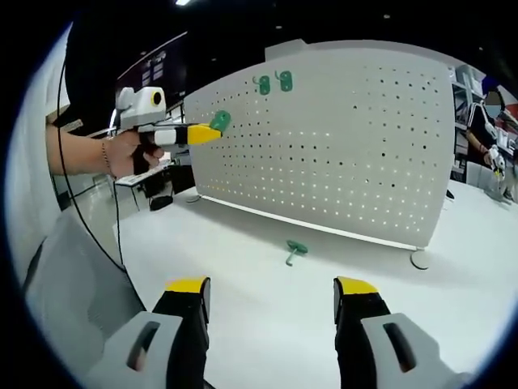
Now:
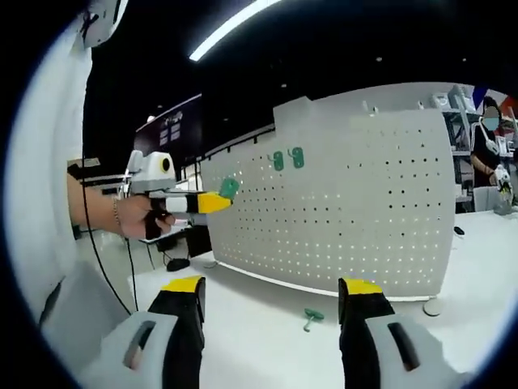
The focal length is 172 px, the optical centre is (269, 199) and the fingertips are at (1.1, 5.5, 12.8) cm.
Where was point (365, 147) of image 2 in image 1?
[361, 79]
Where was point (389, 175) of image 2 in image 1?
[385, 109]
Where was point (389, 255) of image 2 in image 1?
[379, 192]
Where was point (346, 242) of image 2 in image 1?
[333, 183]
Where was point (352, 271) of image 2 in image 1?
[338, 215]
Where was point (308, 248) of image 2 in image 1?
[293, 186]
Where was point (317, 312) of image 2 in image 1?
[300, 244]
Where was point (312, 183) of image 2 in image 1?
[300, 109]
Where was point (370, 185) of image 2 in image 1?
[364, 117]
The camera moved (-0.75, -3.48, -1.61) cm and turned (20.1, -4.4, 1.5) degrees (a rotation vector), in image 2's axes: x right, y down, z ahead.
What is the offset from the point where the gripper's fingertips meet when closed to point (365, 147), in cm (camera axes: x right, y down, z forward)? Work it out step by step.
Match in image 1: (361, 79)
Lens distortion: too large to triangulate
Estimated depth ≈ 26.9 cm
Right of the camera ≈ 17.7 cm
Down from the camera ≈ -9.4 cm
From the fingertips = (right, down, depth) - fingertips = (17.7, -9.4, 26.9) - (1.1, 5.5, 12.8) = (16.6, -14.9, 14.1) cm
Between the fingers? no
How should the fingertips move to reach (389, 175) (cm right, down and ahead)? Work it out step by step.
Match in image 1: (385, 109)
Lens distortion: too large to triangulate
Estimated depth ≈ 24.8 cm
Right of the camera ≈ 21.4 cm
Down from the camera ≈ -4.2 cm
From the fingertips = (right, down, depth) - fingertips = (21.4, -4.2, 24.8) - (1.1, 5.5, 12.8) = (20.3, -9.7, 12.0) cm
Between the fingers? no
